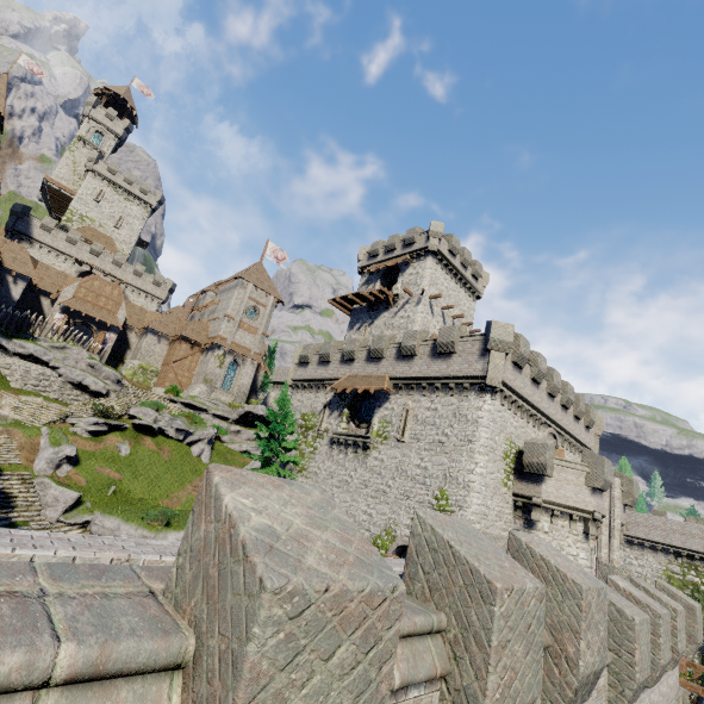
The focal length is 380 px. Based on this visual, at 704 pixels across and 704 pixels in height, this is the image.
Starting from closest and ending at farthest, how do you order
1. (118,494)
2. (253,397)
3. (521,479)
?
1. (521,479)
2. (118,494)
3. (253,397)

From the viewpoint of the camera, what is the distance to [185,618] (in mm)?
2534

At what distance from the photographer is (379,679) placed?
8.83 feet

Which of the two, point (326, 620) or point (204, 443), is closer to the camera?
point (326, 620)

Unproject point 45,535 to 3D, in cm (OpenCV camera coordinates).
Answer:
(-445, 267, 547)

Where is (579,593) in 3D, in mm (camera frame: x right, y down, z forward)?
(3502, 3731, 5935)

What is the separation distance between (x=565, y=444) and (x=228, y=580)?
3403 centimetres

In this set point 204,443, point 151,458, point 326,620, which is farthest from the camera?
point 204,443

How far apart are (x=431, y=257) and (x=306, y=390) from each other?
18234 millimetres

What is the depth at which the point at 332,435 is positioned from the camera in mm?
29482

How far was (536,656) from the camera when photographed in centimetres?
452

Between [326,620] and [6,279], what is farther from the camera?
[6,279]

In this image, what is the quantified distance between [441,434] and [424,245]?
871 inches

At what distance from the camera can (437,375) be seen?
81.7 ft

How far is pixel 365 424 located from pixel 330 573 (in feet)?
87.6

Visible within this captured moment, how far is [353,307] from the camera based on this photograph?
44.1 metres

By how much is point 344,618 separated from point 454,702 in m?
2.53

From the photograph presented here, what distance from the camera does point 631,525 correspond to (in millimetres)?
42745

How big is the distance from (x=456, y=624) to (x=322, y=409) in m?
28.2

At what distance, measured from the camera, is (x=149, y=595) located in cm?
279

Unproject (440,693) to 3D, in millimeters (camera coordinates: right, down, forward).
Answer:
(923, 3590, 4016)

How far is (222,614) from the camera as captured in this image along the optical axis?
2302 millimetres

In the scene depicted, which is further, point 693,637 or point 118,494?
point 118,494
